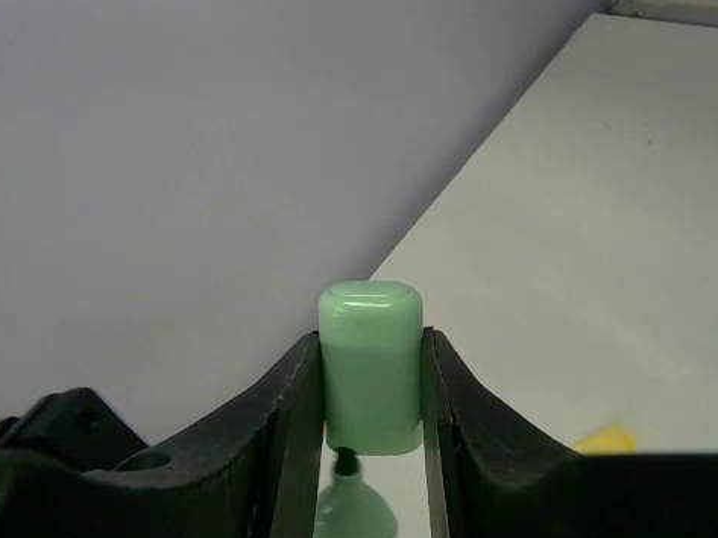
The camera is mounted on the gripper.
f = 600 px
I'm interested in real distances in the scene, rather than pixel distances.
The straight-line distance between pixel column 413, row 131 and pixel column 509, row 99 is 12.9 cm.
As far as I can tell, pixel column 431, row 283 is 60.1 cm from the camera.
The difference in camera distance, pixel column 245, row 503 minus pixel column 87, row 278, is -48.1 cm.
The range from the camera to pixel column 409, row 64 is 60.4 cm.
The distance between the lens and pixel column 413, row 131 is 63.8 cm.
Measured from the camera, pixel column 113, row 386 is 60.4 cm away.
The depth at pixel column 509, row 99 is 67.7 cm.
